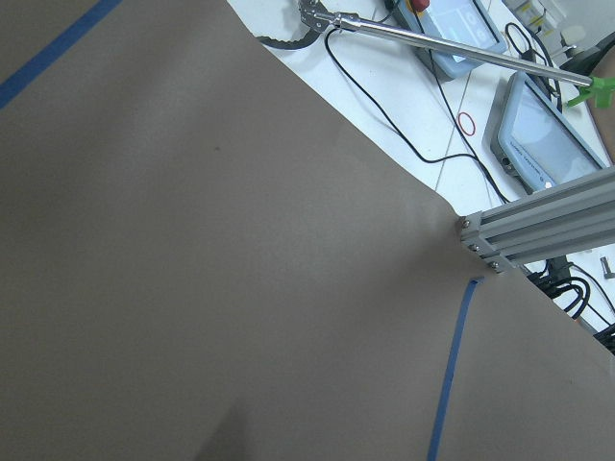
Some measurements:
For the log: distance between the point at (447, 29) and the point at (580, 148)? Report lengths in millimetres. 386 mm
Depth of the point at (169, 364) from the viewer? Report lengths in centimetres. 27.5 cm
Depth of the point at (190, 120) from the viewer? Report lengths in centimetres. 33.0 cm
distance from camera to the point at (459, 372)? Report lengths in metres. 0.410 m
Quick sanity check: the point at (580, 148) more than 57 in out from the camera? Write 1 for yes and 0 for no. 0
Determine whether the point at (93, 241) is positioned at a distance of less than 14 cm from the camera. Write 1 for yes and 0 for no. 0
